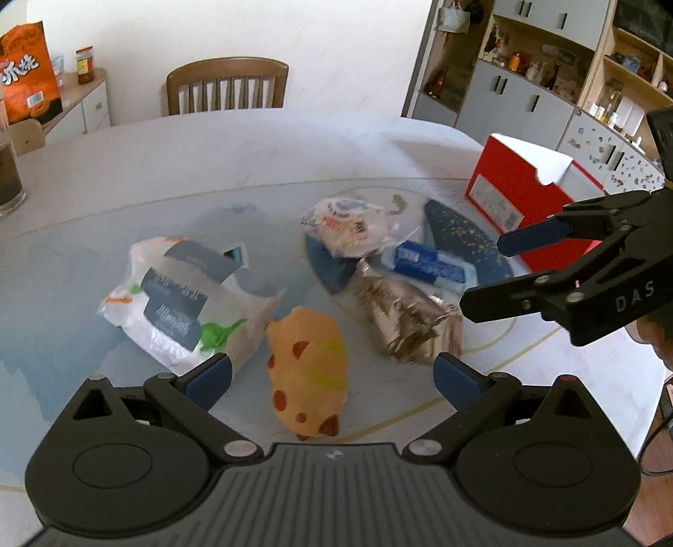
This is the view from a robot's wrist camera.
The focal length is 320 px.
Kindly provide the distance between the bench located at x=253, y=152 and the orange plush toy located at x=309, y=370. Report lengths in mm. Just the number.
364
Measure the width of the orange plush toy from the image. Report lengths in mm. Just the number.
46
Which one is farther, camera-wise: the orange plush toy or the bench?
bench
